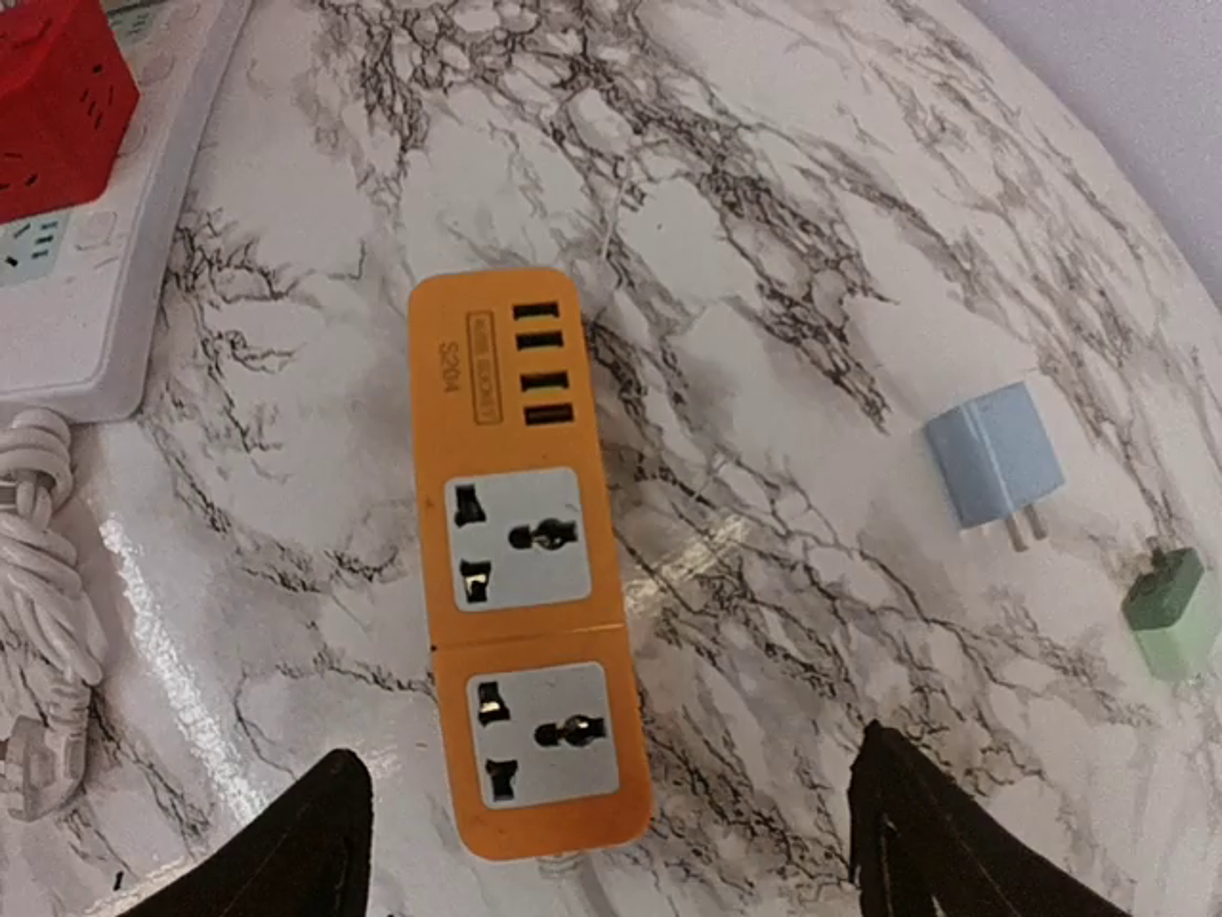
Toward the plug located at (999, 467), the red cube located at (69, 94) must move in the image in this vertical direction: down.
In this photo, the way the red cube located at (69, 94) must go, left or right, to reach the plug located at (999, 467) is right.
Left/right direction to push the orange power strip located at (531, 654) to the plug located at (999, 467): right.
Vertical direction in the photo, the plug located at (999, 467) to the orange power strip located at (531, 654): down.
